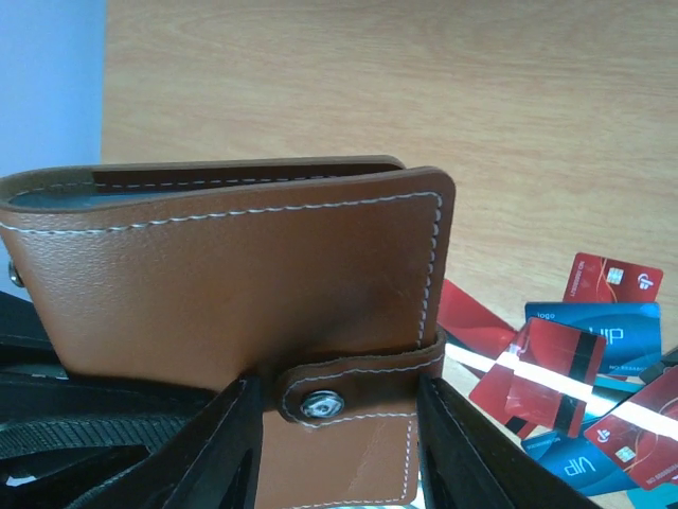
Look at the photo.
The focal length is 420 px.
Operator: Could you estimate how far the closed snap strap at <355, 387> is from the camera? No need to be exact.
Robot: The camera is 92 mm from the closed snap strap at <355, 387>.
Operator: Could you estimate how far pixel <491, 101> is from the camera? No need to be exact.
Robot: The camera is 319 mm from pixel <491, 101>.
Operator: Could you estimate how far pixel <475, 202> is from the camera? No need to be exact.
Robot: The camera is 335 mm from pixel <475, 202>.
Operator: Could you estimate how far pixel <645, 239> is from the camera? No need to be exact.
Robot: The camera is 282 mm from pixel <645, 239>.
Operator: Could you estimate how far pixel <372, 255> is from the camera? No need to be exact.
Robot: The camera is 75 mm from pixel <372, 255>.
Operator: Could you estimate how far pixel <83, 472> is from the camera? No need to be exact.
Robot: The camera is 99 mm from pixel <83, 472>.
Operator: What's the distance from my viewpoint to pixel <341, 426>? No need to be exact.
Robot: 101 mm or so.
